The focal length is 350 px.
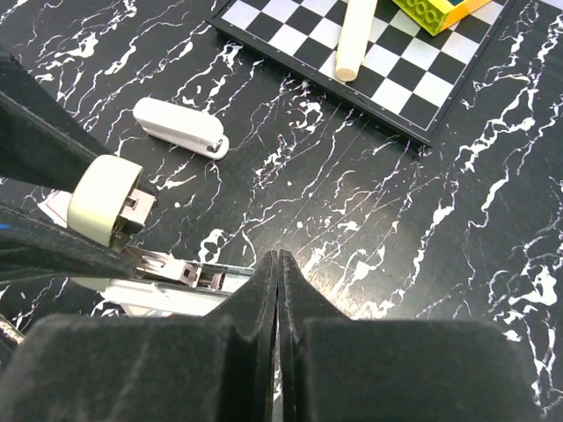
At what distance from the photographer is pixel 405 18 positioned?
42.6 centimetres

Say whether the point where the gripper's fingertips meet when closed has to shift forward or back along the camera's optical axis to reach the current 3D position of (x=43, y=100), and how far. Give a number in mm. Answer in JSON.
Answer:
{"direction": "back", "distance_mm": 25}

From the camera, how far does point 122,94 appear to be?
1.383ft

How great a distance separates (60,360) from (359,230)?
0.355m

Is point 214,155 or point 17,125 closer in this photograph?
point 17,125

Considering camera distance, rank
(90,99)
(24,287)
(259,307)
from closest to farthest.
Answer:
(259,307)
(24,287)
(90,99)

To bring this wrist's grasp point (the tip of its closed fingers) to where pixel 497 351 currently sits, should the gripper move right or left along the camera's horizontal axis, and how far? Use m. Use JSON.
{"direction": "right", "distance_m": 0.022}

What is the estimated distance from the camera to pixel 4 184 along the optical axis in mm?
389

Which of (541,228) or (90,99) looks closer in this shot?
(541,228)

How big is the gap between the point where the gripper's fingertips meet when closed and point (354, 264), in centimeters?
22.8

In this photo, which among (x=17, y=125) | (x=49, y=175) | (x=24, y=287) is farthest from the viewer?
(x=24, y=287)

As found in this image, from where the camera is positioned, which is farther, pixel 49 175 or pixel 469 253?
pixel 469 253

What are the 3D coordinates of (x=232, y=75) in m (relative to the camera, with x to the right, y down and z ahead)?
(-0.061, -0.174, 0.429)

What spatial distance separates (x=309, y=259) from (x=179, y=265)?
0.655 feet

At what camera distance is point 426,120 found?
0.385 metres

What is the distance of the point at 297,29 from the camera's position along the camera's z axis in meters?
0.422

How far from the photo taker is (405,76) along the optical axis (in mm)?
402

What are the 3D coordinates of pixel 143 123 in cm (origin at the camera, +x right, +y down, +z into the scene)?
(-15.3, -10.1, 38.1)

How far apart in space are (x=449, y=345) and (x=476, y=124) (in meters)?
0.449

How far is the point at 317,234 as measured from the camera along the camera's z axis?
0.370 meters

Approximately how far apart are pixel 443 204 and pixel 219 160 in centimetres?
25.6

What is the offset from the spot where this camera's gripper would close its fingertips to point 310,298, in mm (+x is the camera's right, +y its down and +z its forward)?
(9, 3, -57)

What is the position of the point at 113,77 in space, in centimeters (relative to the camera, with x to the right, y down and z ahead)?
(-21.2, -17.1, 42.9)

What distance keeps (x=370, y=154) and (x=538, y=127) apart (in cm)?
20.6

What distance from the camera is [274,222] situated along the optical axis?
374mm

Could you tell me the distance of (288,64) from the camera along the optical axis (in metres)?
0.407

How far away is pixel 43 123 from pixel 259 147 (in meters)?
0.287
